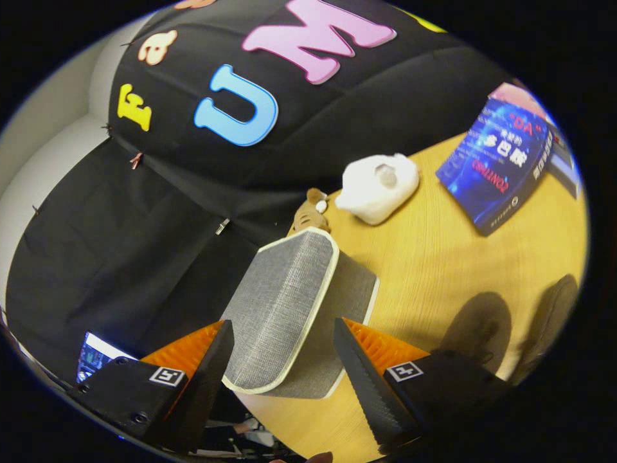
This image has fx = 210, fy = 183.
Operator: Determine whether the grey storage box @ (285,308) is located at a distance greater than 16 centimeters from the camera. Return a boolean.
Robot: true
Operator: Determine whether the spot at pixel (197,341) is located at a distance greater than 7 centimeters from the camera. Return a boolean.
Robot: true
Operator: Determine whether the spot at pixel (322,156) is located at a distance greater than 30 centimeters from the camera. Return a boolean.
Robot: true
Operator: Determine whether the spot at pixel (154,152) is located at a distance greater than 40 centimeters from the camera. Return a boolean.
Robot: true
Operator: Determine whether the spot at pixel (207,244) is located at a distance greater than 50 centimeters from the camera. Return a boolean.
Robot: true
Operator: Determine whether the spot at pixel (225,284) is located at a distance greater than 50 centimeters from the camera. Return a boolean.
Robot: true
